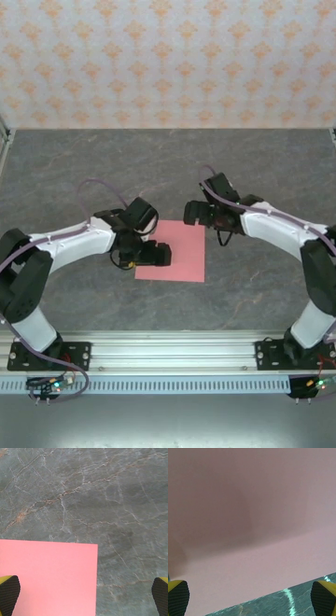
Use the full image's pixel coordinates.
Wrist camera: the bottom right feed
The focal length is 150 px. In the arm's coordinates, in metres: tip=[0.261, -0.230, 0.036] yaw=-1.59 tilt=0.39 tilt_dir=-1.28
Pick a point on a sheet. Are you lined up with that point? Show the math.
Sheet: pixel (253, 506)
Where the gripper would land: (237, 565)
Error right in the picture ~ 0.014 m
Error up in the picture ~ 0.043 m
Picture right, in the arm's axes = (cos(yaw), sin(yaw)) = (cos(-1.59), sin(-1.59)) = (-0.019, -1.000)
Picture up, in the arm's axes = (-sin(yaw), cos(yaw)) = (1.000, -0.019)
Move = error right * picture right + error up * picture up = 0.014 * (-0.019, -1.000) + 0.043 * (1.000, -0.019) = (0.043, -0.015) m
New position = tip + move = (0.261, -0.230) + (0.043, -0.015) = (0.304, -0.245) m
Length of the move = sqrt(0.043**2 + (-0.015)**2) = 0.046 m
Lined up (within 0.02 m)? 0.046 >= 0.02, so no
